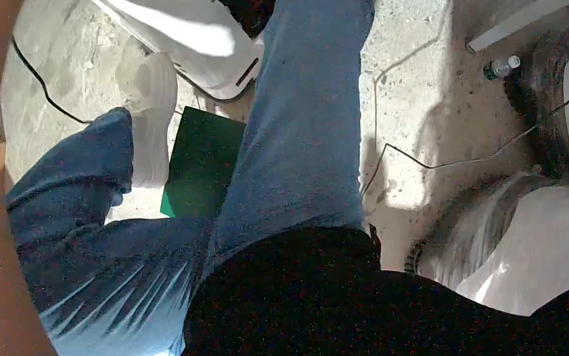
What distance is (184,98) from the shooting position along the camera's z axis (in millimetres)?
900

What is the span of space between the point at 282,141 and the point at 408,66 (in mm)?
616

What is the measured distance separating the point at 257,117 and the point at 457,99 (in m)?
0.699

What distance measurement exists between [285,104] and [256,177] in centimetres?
10.5

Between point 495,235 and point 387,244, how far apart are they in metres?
0.360

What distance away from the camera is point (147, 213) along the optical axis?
0.970 m

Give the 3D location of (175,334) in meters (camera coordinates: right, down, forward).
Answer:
(-0.139, 0.185, 0.309)

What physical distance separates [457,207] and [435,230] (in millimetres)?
94

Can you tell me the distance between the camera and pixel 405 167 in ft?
2.697

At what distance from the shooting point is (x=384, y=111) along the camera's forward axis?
2.680ft

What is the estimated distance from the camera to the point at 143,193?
0.952 m

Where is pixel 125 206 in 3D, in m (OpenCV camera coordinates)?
(-0.565, 0.095, 0.944)

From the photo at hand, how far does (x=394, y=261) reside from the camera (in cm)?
82.9

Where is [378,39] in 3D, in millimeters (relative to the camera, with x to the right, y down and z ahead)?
(271, -426, 803)

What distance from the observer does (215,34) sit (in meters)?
0.522

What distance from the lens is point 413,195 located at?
82.7 centimetres

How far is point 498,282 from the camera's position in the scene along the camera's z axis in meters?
0.466

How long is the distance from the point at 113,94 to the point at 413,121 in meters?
1.039
